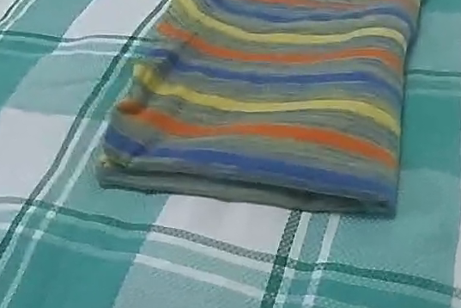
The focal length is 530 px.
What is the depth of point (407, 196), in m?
0.307
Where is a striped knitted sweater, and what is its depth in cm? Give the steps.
Position in the image: (267, 88)
Opposite edges: (139, 60), (403, 91)
Size in the image = √((403 − 139)² + (91 − 60)²) = 266 px
Real size ≈ 18.2 cm
Distance from the camera = focal length × real size ÷ size in the image = 530 × 18.2 ÷ 266 = 36.3 cm
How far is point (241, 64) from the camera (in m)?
0.366
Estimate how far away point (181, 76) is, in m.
0.354
